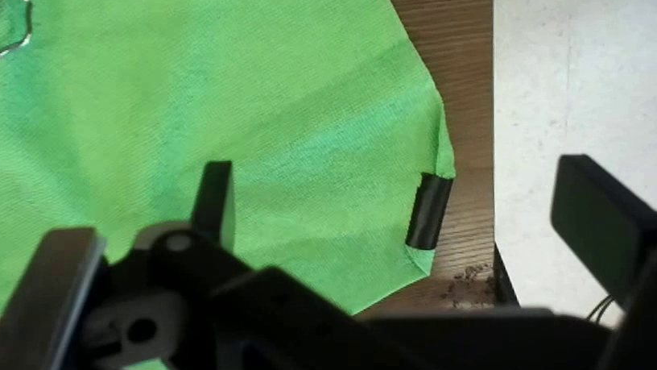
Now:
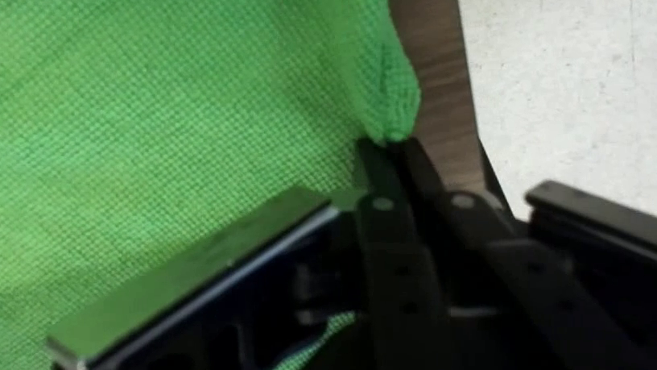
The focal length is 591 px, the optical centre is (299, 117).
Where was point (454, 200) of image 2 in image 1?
on the gripper
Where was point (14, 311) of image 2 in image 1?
hidden
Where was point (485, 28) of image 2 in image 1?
hidden
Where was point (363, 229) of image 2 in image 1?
on the gripper
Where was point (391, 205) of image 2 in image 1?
on the gripper
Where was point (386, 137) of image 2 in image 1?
moved
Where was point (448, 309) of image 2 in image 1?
on the gripper
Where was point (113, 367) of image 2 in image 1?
on the gripper
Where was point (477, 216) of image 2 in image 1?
on the gripper
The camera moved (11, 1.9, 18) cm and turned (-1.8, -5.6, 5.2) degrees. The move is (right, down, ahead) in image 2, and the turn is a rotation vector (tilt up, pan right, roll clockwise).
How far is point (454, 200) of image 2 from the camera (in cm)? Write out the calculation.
Same point in image 1: it moves with the camera, so can't triangulate
Depth by eye ≈ 13.5 cm
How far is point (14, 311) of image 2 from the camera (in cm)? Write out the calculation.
Same point in image 1: hidden, so can't triangulate
Depth by eye ≈ 20.2 cm
